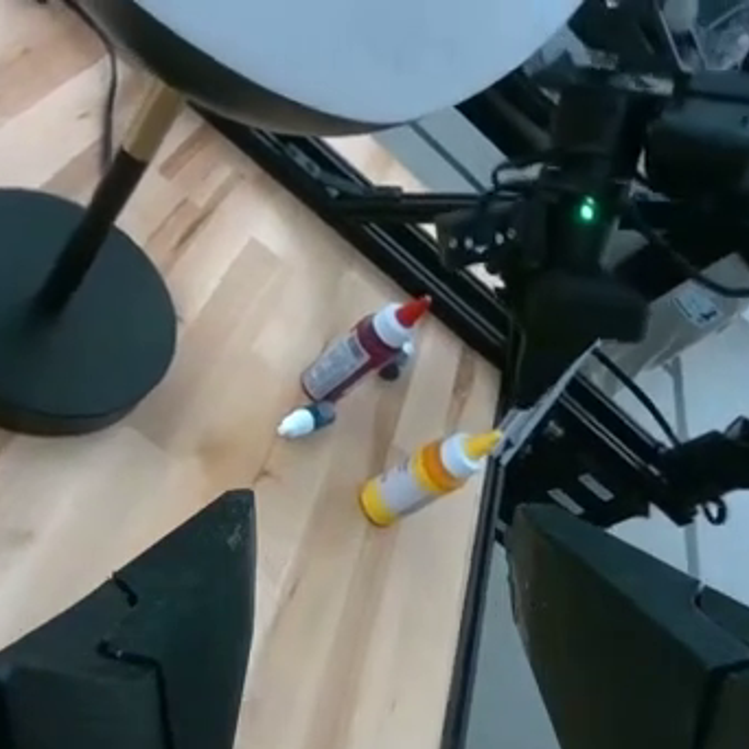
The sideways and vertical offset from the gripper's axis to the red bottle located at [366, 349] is 2 centimetres right and 7 centimetres down.
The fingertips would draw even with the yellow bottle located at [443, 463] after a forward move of 31 centimetres.
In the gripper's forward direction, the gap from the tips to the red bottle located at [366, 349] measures 36 centimetres.
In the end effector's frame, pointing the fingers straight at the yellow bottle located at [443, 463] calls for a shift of 6 centimetres right and 14 centimetres down.
